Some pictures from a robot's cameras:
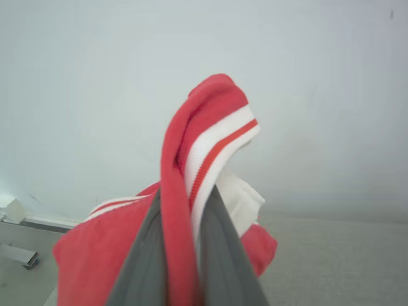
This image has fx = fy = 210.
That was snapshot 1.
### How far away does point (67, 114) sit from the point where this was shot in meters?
0.419 m

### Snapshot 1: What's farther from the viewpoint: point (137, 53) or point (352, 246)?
point (137, 53)

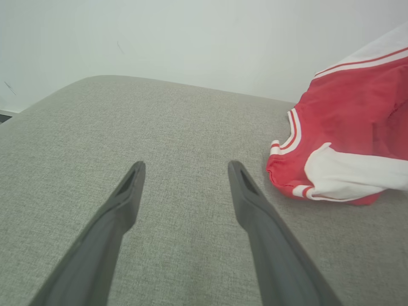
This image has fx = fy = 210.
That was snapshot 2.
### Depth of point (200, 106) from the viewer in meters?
0.351 m

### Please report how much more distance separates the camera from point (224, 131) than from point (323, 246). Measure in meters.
0.109 m

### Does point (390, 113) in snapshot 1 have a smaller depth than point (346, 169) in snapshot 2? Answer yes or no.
no

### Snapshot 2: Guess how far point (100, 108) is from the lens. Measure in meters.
0.311 m

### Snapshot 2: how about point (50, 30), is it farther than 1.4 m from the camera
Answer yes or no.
no

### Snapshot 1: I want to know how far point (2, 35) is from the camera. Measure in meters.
0.349 m

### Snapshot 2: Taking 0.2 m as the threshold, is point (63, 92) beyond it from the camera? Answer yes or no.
yes

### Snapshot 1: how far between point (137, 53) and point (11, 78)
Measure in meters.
0.303 m

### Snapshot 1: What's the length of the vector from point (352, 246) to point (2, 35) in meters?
0.675 m

